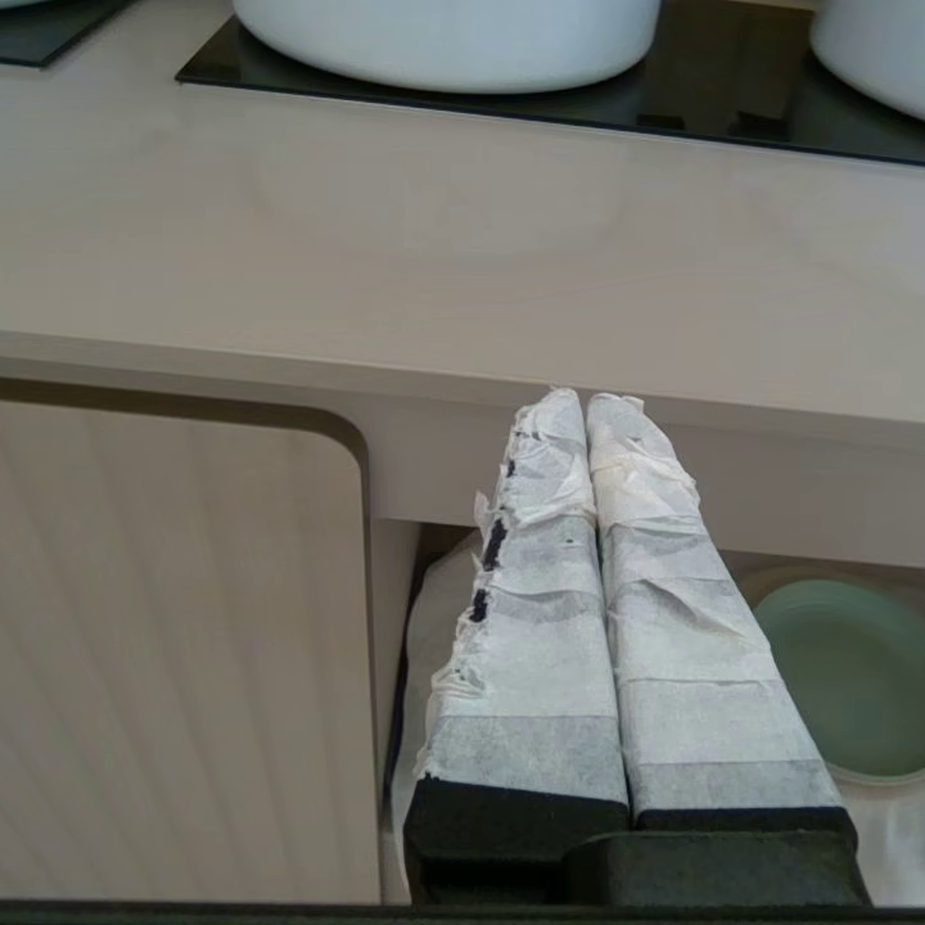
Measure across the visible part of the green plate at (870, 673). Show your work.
True size ≈ 19.4 cm
Endpoints: (823, 579), (921, 776)
Apparent size = √((921 - 823)² + (776 - 579)²) = 220 px
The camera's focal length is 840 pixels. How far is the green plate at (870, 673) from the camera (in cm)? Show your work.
Distance = focal length · true size / apparent size = 840 · 19.4 / 220 = 74.1 cm
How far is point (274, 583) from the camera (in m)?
0.44
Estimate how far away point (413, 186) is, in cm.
47.1
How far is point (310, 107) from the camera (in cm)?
53.6
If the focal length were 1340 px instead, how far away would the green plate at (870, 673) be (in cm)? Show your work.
Distance = focal length · true size / apparent size = 1340 · 19.4 / 220 = 118.2 cm
